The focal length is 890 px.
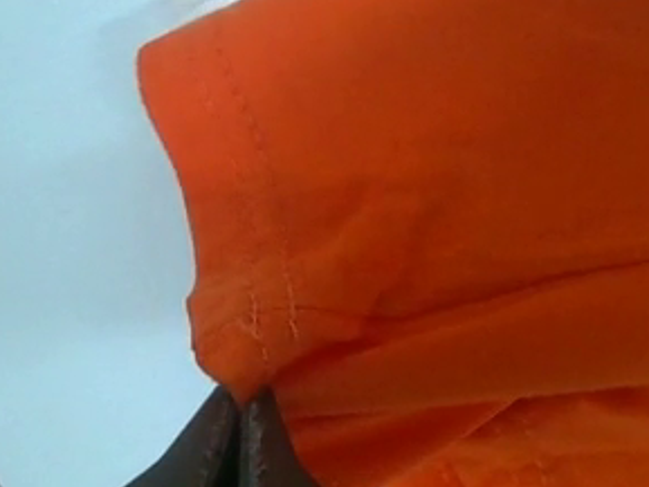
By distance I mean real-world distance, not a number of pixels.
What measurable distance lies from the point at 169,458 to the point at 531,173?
82 mm

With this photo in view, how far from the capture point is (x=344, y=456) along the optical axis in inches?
6.50

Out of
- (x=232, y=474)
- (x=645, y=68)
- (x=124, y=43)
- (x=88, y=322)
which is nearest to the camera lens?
(x=232, y=474)

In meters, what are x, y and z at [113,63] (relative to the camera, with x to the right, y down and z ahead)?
(-0.044, -0.037, 0.184)

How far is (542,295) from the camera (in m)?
0.158

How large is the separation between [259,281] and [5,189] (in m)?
0.078

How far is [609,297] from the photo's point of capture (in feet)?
0.514

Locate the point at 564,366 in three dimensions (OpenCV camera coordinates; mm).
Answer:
(43, 22, 158)

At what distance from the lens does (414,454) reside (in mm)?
168

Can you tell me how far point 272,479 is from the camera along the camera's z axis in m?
0.100

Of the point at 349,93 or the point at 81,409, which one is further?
the point at 81,409

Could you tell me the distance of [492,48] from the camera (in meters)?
0.151

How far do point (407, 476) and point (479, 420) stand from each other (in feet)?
0.085

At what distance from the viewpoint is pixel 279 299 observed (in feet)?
0.521

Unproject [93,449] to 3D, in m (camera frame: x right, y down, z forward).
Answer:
(-0.061, 0.054, 0.227)

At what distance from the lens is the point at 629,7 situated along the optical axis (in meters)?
0.146

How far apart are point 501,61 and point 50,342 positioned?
0.130 m

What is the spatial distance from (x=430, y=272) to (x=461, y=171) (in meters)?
0.019

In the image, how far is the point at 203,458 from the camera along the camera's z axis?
0.351ft

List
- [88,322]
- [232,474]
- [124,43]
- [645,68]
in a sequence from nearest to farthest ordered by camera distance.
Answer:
[232,474]
[645,68]
[124,43]
[88,322]

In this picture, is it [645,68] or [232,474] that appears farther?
[645,68]

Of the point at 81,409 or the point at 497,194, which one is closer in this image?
the point at 497,194

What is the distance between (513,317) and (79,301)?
0.106 meters
